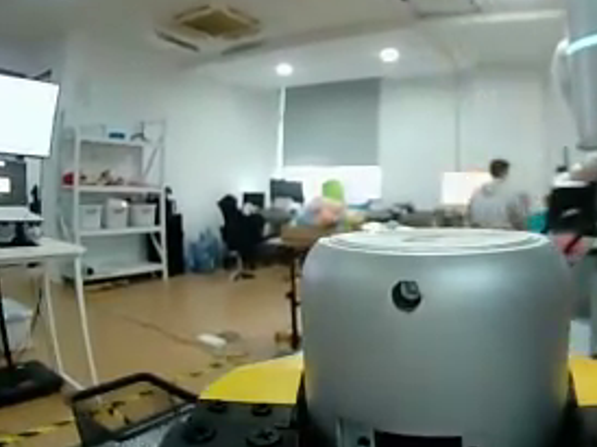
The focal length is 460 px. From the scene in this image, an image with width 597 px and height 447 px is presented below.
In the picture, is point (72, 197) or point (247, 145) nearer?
point (72, 197)

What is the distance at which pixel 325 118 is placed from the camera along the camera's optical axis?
19.202 feet

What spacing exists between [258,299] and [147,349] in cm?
162.0

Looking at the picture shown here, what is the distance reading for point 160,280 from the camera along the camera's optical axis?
4.96 metres

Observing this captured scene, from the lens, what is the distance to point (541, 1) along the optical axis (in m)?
3.15

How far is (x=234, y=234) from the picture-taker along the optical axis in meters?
5.60

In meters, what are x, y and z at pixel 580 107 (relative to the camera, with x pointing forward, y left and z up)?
(0.264, -0.190, 0.078)

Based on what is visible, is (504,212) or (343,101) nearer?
(504,212)

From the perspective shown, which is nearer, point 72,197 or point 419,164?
point 72,197

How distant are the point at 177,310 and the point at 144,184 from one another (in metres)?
1.86

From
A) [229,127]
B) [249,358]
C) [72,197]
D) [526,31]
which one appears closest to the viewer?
[249,358]

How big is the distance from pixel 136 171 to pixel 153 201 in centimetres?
42.4

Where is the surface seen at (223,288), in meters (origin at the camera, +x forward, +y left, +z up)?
(4.696, 0.792, -0.668)

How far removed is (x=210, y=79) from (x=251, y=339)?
12.573 feet

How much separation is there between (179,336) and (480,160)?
12.345 feet

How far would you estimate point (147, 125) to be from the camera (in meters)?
5.19

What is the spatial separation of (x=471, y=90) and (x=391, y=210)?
1.70 metres

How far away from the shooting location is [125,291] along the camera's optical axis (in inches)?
170.34

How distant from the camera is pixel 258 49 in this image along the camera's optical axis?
4861 millimetres

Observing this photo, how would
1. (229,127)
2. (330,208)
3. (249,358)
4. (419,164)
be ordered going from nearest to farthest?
(330,208) → (249,358) → (419,164) → (229,127)

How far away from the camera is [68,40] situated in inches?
171.30

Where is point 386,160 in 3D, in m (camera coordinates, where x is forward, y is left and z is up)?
(5.486, -1.064, 0.764)

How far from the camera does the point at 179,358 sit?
2.72 meters
